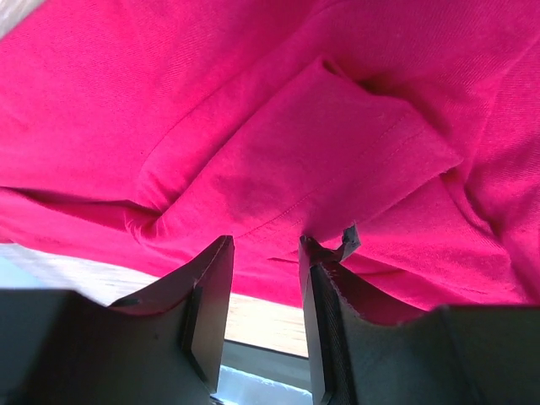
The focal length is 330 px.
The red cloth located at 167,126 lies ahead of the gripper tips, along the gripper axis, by 0.040 m.
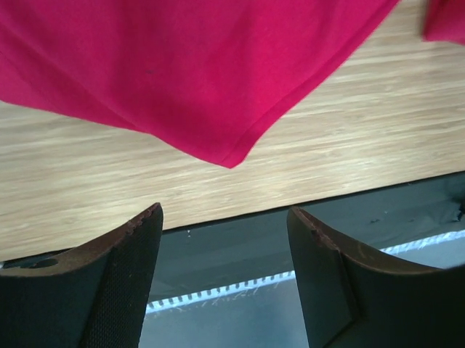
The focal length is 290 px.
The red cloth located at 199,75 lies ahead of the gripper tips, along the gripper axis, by 0.076 m.
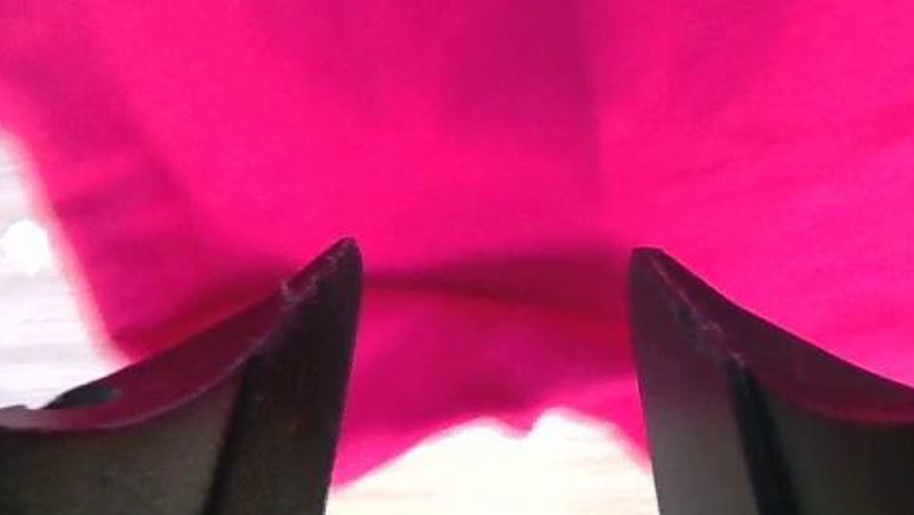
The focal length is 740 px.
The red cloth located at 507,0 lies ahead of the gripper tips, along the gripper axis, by 0.042 m.
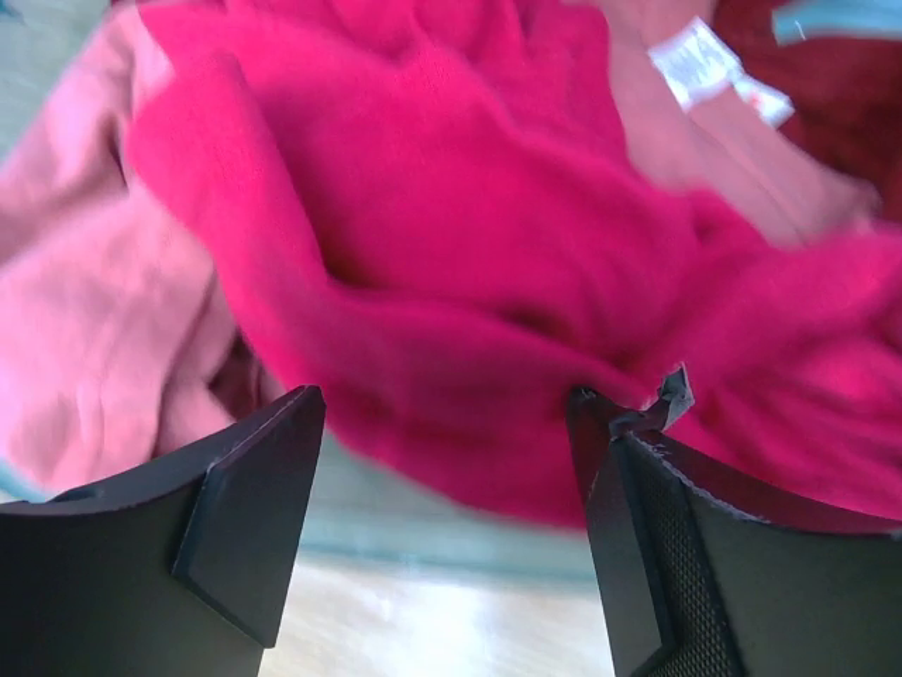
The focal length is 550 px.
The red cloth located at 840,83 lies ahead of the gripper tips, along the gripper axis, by 0.108 m.
